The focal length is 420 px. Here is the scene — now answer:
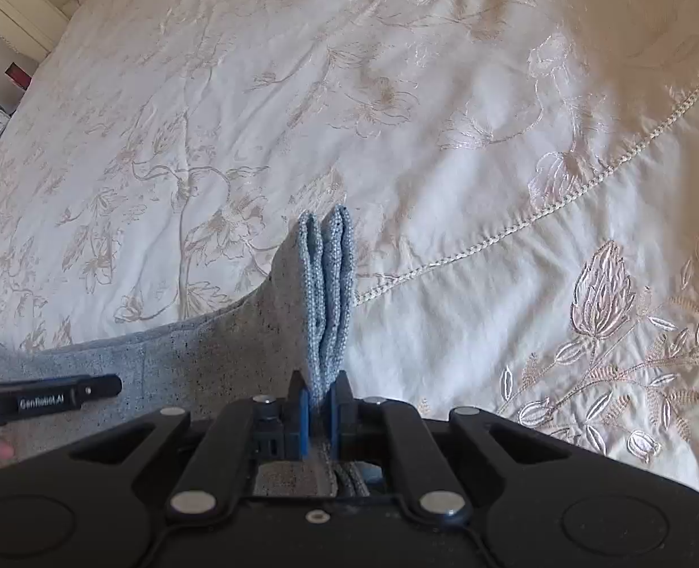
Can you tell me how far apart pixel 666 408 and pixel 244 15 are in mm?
676

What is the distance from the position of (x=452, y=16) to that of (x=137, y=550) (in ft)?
1.471

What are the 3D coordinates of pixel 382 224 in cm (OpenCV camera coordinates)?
(2.4, -4.2, 30.0)

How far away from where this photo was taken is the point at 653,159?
214 mm

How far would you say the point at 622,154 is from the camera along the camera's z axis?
0.748 feet

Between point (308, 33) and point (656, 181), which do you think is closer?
point (656, 181)

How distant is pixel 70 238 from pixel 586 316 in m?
0.576

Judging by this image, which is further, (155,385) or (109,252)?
(109,252)

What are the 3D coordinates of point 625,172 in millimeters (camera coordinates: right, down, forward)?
(181, -71, 225)

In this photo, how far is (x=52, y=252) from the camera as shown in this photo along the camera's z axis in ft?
1.586

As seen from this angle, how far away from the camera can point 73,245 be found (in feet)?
1.516

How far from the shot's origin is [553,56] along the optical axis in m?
0.279

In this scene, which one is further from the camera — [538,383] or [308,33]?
[308,33]

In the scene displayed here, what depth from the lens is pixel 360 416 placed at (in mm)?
100

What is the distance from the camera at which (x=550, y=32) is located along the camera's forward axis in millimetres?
287

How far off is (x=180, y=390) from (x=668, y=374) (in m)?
0.334

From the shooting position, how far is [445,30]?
348 mm

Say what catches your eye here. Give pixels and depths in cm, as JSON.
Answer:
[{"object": "pants", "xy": [172, 365], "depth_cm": 31.7}, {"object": "bedspread", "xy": [365, 103], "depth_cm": 35.4}]
